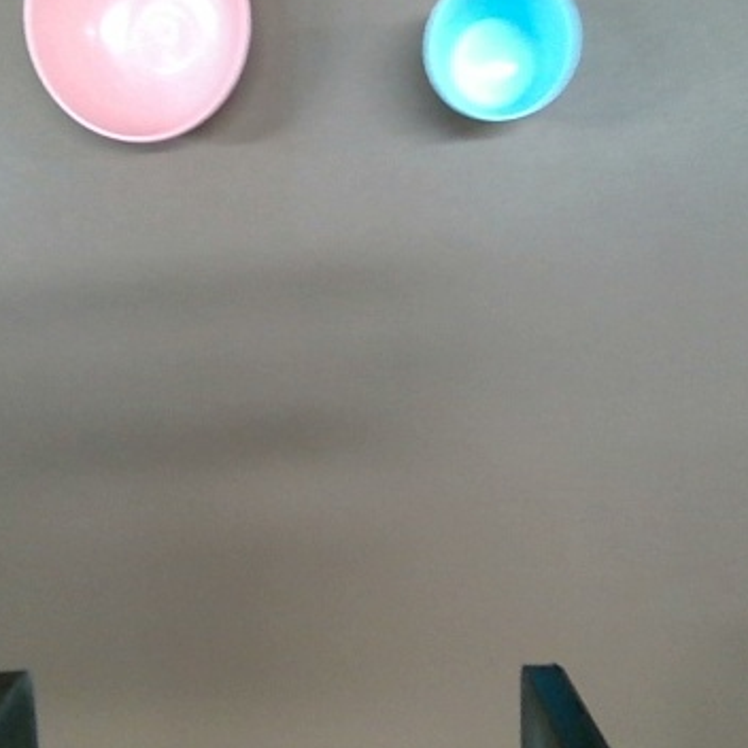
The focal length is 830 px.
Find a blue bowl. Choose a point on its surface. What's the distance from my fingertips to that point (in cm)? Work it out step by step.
Where the fingertips would meet: at (282, 676), depth ≈ 16.4 cm
Blue bowl: at (504, 32), depth ≈ 48.9 cm
Forward = object depth − fingertip depth = 48.9 − 16.4 = 32.5 cm
Right of the fingertips ≈ 11.1 cm
Down from the fingertips ≈ -26.6 cm
Total distance = √(forward² + right² + down²) = √(32.5² + 11.1² + (-26.6)²) = 43.4 cm
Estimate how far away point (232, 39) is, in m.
0.50
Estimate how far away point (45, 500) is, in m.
0.61
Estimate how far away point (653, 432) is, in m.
0.54
